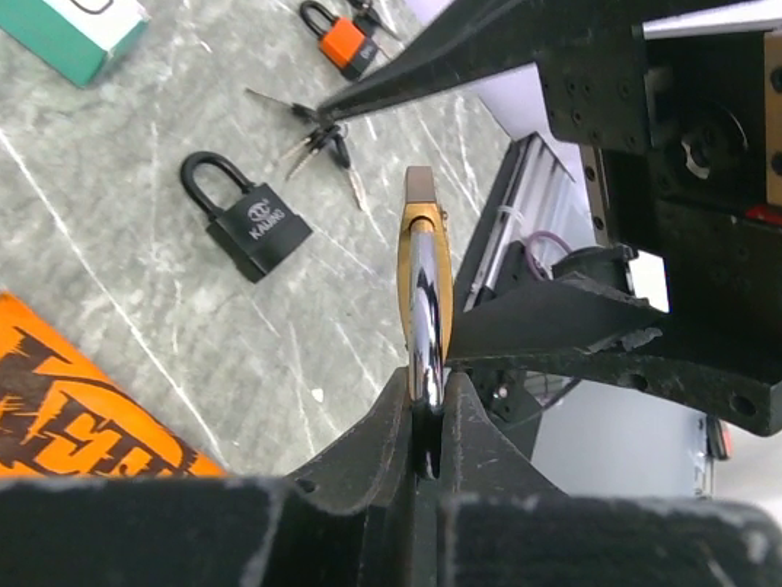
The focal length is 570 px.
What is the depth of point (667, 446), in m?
0.809
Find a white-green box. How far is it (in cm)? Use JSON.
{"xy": [70, 12], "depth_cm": 30.1}
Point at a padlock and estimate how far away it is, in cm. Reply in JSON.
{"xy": [257, 230], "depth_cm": 37.1}
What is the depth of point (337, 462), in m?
0.085
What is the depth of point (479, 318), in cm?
21.3
